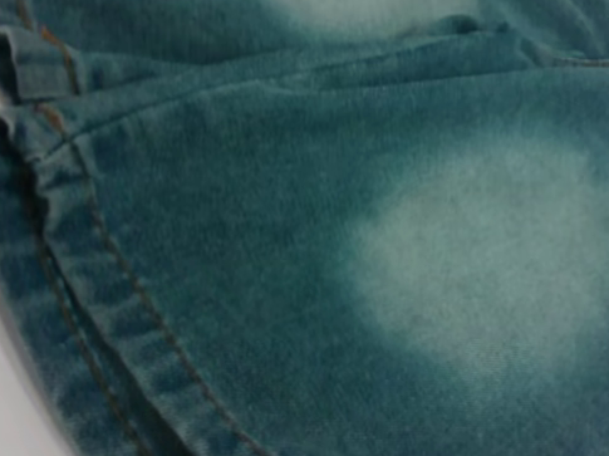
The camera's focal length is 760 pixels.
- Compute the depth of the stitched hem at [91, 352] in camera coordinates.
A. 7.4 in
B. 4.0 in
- A.
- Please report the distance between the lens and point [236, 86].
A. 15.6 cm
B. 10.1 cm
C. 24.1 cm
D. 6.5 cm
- C.
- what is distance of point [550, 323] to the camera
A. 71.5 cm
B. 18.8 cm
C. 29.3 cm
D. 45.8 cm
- C.
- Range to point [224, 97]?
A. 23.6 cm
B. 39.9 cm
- A.
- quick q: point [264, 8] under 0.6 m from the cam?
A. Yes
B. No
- A.
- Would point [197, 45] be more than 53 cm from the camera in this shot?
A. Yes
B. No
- B.
